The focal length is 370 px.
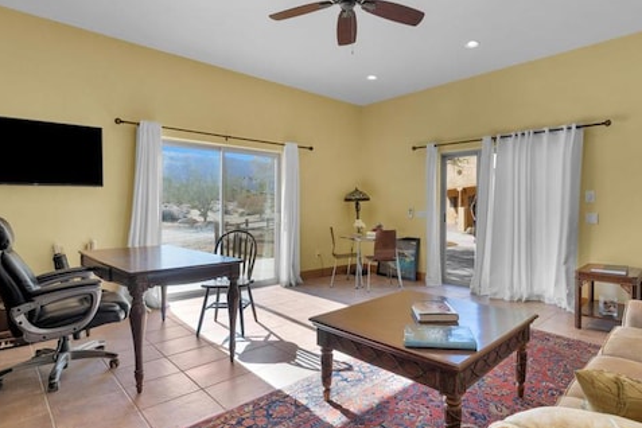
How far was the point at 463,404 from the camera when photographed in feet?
6.82

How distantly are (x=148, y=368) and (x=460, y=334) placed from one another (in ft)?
7.33

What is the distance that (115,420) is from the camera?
214cm

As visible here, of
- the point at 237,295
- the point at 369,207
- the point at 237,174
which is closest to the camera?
the point at 237,295

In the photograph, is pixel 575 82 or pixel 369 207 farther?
pixel 369 207

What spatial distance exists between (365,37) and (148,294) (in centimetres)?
368

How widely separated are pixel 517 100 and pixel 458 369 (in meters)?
4.01

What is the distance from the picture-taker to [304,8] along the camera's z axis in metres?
2.75

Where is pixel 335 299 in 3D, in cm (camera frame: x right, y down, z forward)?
(21, 107, 457)

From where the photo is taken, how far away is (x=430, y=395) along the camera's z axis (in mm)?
2186

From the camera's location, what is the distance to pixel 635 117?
3.41m

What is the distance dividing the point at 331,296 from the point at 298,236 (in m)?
1.23

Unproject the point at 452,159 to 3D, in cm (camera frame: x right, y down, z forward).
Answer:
(196, -80, 520)

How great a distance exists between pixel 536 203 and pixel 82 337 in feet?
15.8

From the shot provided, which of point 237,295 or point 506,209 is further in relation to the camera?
point 506,209

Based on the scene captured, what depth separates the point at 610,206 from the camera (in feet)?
11.8

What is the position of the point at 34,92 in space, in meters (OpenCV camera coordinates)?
(-2.67, -1.15, 3.82)

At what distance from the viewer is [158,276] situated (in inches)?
96.6

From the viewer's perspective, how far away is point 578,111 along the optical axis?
3.83 meters

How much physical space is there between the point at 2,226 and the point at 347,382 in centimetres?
233

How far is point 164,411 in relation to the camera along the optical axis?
87.1 inches

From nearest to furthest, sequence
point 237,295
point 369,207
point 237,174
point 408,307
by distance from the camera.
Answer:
1. point 408,307
2. point 237,295
3. point 237,174
4. point 369,207
